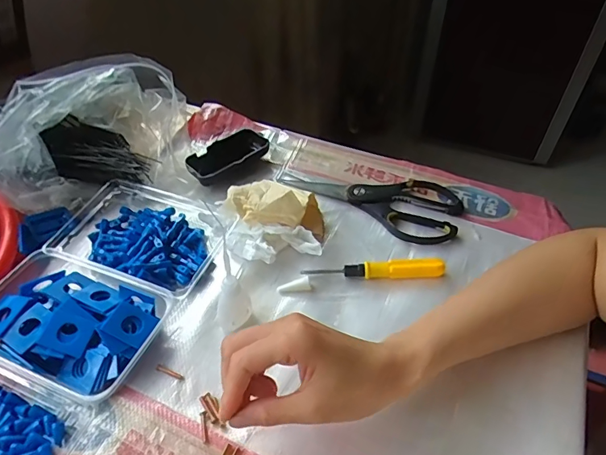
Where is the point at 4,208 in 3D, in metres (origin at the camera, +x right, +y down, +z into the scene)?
(-0.335, -0.021, 0.490)

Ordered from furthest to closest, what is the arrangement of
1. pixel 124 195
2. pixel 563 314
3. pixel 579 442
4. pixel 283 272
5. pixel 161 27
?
pixel 161 27 → pixel 124 195 → pixel 283 272 → pixel 563 314 → pixel 579 442

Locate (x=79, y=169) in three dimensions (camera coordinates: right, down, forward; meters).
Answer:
(-0.266, -0.069, 0.519)

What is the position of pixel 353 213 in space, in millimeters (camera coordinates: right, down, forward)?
(60, -17, 524)

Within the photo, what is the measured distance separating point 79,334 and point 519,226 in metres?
0.479

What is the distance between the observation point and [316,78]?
153.8 cm

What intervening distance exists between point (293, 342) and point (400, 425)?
13.6 centimetres

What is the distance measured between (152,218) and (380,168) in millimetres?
300

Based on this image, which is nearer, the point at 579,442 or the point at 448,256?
the point at 579,442

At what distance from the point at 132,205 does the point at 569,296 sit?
0.469 m

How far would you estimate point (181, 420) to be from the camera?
35.6 cm

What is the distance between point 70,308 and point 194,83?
129.4cm

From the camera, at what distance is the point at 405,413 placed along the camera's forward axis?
361 millimetres

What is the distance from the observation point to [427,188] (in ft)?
1.799

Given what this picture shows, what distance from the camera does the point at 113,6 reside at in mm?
1272

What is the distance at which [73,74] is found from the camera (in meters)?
0.540

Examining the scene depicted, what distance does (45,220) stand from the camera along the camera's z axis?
49.4 cm

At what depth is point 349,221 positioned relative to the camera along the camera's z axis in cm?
51.5

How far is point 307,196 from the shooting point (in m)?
0.485

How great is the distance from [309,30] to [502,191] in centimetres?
104.0

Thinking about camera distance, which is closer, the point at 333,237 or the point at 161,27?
the point at 333,237

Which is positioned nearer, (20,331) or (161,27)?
(20,331)

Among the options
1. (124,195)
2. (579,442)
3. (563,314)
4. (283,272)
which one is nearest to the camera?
(579,442)
